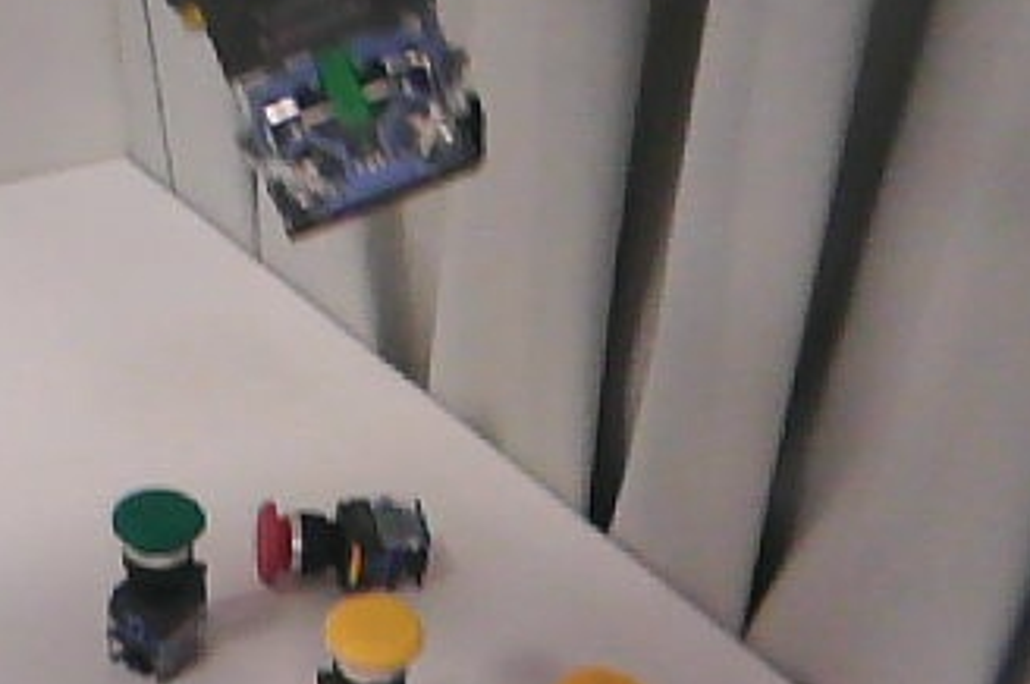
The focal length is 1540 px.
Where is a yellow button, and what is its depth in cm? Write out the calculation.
Location: (372, 629)
Edges: (328, 633), (422, 633)
Size in pixels = 422 - 328 = 94 px
Actual size ≈ 3.6 cm
Depth = focal length × actual size / size in pixels = 1540 × 3.6 / 94 = 59.0 cm
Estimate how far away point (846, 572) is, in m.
0.65
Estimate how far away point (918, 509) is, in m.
0.60
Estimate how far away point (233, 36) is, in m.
0.28
